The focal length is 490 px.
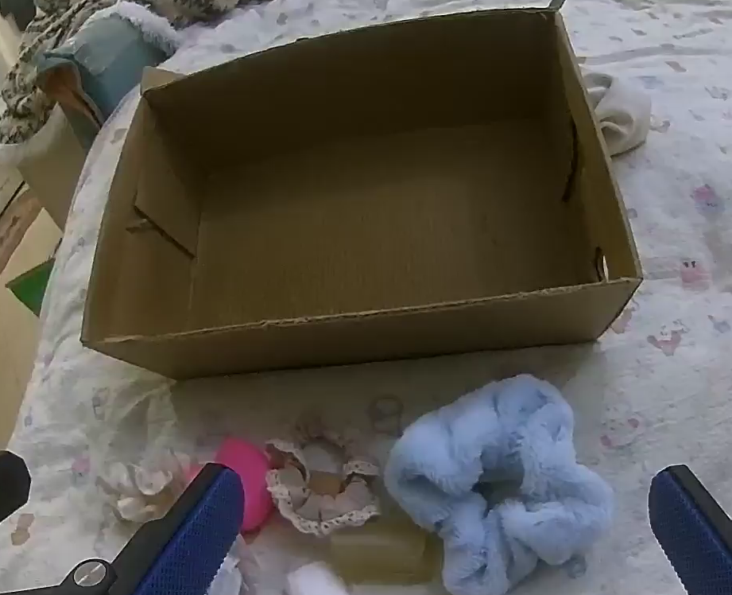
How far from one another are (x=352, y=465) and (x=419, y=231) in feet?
0.53

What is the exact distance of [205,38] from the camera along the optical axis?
0.68 meters

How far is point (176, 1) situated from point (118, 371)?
68.0 cm

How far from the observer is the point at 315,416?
270mm

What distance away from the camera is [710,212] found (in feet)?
0.94

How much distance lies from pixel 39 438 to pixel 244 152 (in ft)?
0.90

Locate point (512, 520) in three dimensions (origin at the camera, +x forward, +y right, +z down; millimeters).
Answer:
(166, 53, 85)

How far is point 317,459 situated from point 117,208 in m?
0.20

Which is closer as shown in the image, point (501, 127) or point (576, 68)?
point (576, 68)

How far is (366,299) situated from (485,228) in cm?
9.0

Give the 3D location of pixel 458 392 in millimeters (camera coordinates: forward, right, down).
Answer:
(258, 49, 51)

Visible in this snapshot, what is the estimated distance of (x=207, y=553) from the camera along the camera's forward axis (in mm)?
89

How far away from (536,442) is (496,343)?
0.271ft

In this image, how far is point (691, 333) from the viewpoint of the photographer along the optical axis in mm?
230

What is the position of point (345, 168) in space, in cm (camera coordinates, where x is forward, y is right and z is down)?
(35.6, -1.7, -9.6)

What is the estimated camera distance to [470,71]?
29.5 centimetres

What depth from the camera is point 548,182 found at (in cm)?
31.0

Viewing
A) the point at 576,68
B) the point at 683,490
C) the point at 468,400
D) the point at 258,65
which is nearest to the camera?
the point at 683,490

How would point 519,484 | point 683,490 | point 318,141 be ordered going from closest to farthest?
point 683,490
point 519,484
point 318,141

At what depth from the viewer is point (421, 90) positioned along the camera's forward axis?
31.4 centimetres

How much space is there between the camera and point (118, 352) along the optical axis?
0.25 metres

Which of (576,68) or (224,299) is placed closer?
(576,68)

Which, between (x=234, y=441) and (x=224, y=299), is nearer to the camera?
(x=234, y=441)
